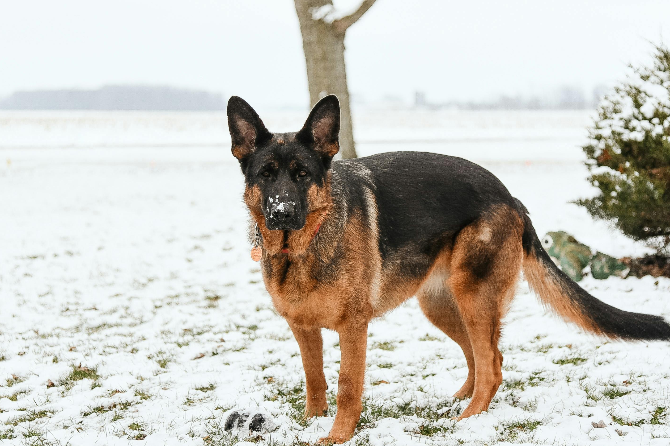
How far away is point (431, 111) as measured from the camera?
72.3m

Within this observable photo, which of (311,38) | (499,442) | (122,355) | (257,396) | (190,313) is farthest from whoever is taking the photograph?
(311,38)

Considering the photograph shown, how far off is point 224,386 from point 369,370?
1151 mm

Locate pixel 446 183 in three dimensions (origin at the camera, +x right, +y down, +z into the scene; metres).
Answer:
(0.76, -0.27, 4.44)

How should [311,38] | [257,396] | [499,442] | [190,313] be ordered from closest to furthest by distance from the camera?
[499,442]
[257,396]
[190,313]
[311,38]

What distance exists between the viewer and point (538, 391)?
4649mm

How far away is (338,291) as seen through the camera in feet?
13.1

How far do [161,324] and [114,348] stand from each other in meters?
0.84

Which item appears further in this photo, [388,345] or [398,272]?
[388,345]

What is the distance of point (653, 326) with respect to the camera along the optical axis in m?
4.29

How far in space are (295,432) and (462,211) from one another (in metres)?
1.77

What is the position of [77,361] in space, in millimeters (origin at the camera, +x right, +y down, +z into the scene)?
(-2190, 1170, 5664)

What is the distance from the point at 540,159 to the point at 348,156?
15562mm

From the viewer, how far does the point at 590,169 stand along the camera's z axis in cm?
816

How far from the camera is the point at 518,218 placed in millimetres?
4513

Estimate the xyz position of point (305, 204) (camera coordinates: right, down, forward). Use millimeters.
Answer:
(-175, -110, 3836)

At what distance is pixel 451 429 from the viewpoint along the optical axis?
4.13m

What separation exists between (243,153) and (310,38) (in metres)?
7.40

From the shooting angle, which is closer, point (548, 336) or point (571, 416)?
point (571, 416)

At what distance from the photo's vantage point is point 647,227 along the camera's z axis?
738 centimetres

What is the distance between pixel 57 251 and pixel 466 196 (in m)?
7.87

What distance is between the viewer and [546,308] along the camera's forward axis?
15.3 feet

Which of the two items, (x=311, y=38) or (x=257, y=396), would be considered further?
(x=311, y=38)
